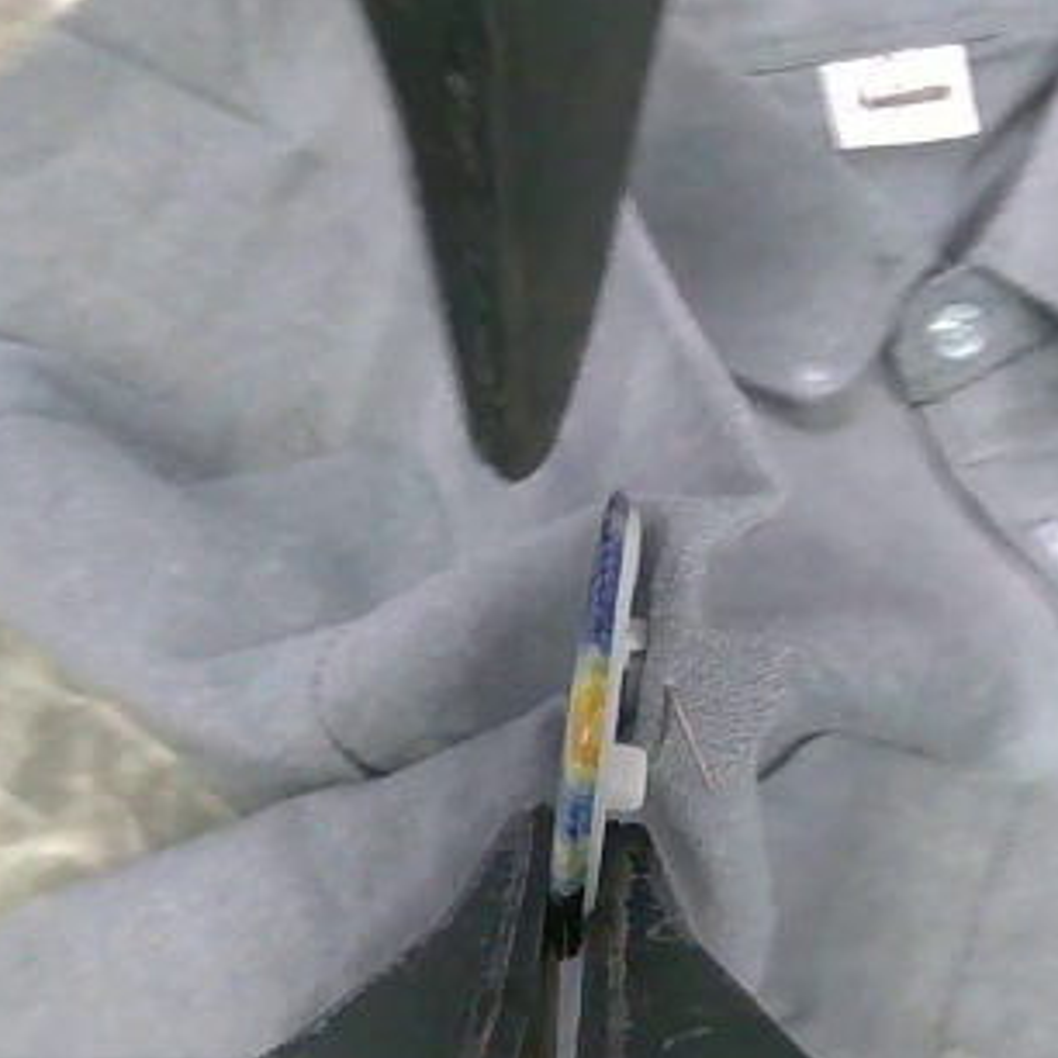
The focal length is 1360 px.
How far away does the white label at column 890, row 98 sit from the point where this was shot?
approximately 305 mm

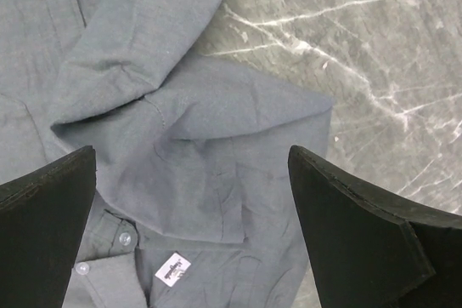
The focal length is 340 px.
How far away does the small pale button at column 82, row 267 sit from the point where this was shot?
approximately 298 mm

